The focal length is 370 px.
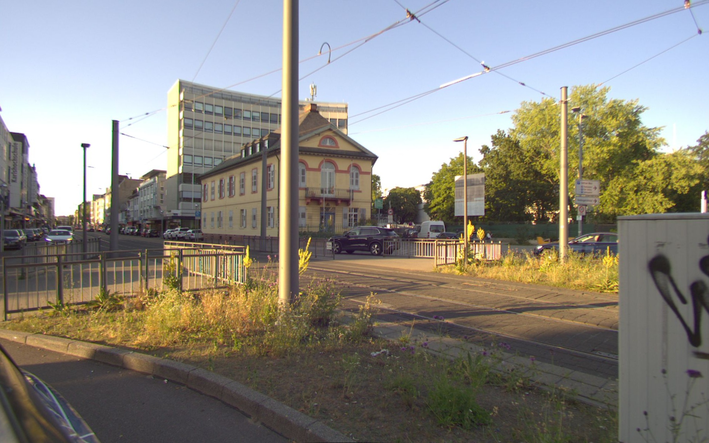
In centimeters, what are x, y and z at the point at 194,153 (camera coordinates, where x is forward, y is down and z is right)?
(6682, -1187, -2811)

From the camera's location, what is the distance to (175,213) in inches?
2506

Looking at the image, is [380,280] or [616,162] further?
[616,162]

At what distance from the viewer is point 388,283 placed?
9.98 m

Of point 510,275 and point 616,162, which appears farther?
point 616,162

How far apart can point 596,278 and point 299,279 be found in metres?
8.30

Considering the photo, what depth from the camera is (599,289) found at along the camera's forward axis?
28.9 feet

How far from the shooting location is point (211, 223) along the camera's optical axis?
168 ft

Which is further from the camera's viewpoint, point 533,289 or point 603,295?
point 533,289

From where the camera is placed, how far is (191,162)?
66601mm

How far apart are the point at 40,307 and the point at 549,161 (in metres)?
56.5

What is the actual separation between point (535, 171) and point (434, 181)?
72.7ft

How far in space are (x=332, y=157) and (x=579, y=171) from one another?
37833 millimetres

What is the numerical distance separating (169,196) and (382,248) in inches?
2474

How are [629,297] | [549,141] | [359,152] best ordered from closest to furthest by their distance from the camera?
[629,297], [359,152], [549,141]

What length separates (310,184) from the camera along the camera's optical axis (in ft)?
118

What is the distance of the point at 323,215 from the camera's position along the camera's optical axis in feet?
120

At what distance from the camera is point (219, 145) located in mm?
69379

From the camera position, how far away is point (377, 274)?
12.2m

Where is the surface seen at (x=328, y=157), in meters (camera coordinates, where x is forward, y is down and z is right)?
(36.62, -6.08, -2.08)

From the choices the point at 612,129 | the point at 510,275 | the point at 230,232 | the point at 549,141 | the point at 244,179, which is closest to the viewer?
the point at 510,275

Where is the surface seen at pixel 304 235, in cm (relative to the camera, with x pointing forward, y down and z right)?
(3219, 132, -385)

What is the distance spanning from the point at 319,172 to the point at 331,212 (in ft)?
14.5
